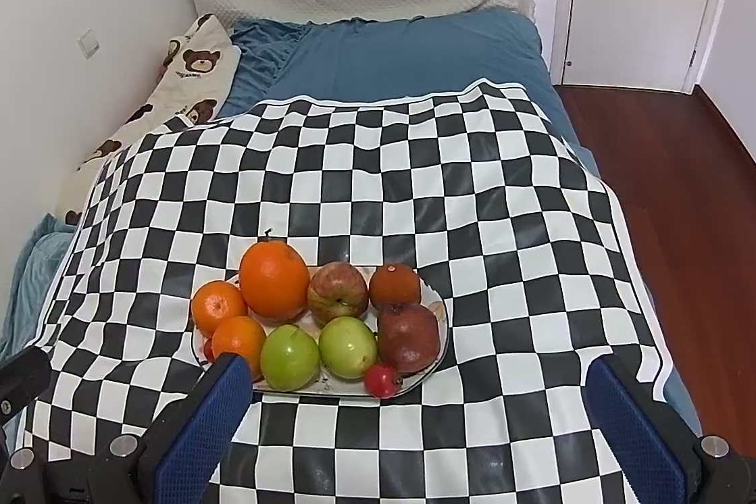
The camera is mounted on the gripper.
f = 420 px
Q: Put a dot at the midpoint of the small dark orange fruit at (395, 284) and the large orange at (271, 269): is the small dark orange fruit at (395, 284) to the dot's right or left? Format: JSON
A: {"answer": "right"}
Q: Suppose the small dark orange fruit at (395, 284) gets towed away from the large orange at (271, 269). Which side of the small dark orange fruit at (395, 284) is at the front, right or left? Format: JSON
A: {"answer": "right"}
